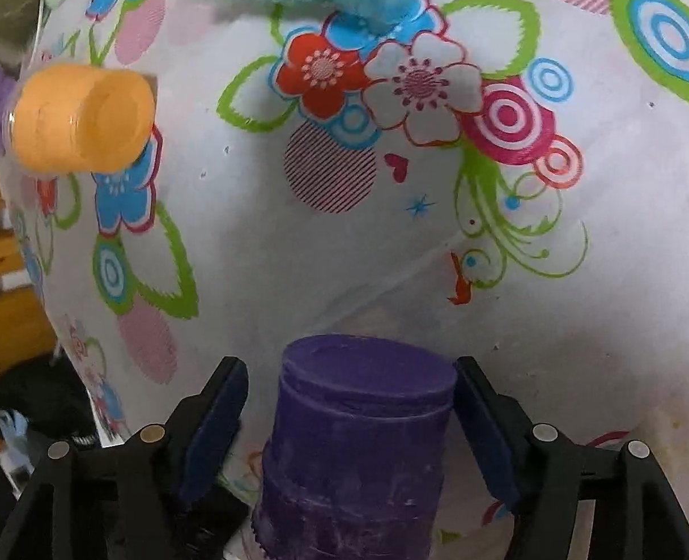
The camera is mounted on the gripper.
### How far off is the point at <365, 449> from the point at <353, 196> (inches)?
3.3 inches

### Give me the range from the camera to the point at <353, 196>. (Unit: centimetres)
12.2 centimetres

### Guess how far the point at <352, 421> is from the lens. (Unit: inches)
3.4 inches

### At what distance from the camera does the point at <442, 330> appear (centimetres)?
12.0 centimetres

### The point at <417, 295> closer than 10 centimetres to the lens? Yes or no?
no

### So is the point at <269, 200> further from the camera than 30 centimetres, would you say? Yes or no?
no

